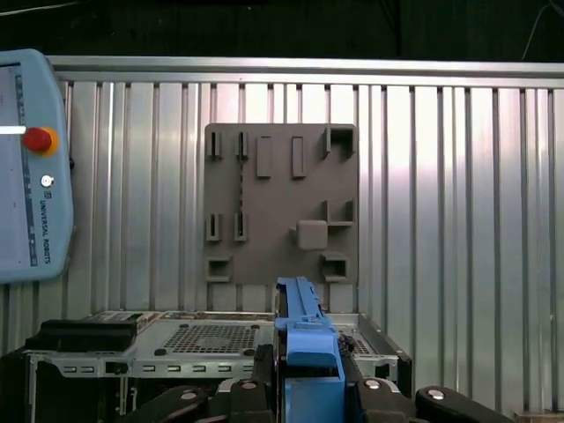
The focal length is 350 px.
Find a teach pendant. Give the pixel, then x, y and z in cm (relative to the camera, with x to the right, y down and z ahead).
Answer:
(31, 167), at (-31.6, -6.0, 43.4)

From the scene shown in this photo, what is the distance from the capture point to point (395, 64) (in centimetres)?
48.7

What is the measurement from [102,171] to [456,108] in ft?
1.636

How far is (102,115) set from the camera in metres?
0.476

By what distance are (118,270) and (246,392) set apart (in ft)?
1.387

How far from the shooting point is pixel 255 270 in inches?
18.35

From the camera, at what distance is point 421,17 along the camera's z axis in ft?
4.307

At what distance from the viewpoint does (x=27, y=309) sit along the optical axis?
468mm

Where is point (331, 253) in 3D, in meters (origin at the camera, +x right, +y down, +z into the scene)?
(0.065, 0.049, 0.456)

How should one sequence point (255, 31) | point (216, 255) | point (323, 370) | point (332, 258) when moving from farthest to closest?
point (255, 31), point (216, 255), point (332, 258), point (323, 370)

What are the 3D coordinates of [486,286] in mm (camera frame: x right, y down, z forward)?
(284, 99, 480)

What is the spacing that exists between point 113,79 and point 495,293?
0.607 metres

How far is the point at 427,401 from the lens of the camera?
0.335 feet

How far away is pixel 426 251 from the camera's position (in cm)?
48.0

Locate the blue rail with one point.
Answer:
[302,322]

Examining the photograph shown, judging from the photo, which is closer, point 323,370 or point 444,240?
point 323,370

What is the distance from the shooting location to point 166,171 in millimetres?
476

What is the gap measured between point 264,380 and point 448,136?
468mm

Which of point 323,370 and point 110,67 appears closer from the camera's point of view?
point 323,370
